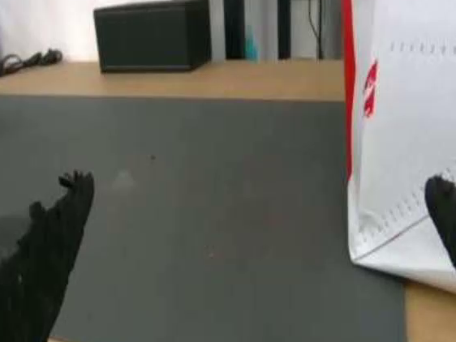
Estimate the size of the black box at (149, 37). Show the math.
Real span ≈ 22.9 cm
Endpoints: (97, 41), (209, 33)
Span in pixels = √((209 - 97)² + (41 - 33)²) = 112 px
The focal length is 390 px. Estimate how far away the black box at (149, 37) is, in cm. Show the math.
Distance from the camera = focal length · real span / span in pixels = 390 · 22.9 / 112 = 79.7 cm
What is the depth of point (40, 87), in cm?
75.1
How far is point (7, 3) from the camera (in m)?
1.01
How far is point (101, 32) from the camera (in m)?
0.78
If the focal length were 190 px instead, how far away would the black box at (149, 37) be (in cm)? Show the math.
Distance from the camera = focal length · real span / span in pixels = 190 · 22.9 / 112 = 38.8 cm
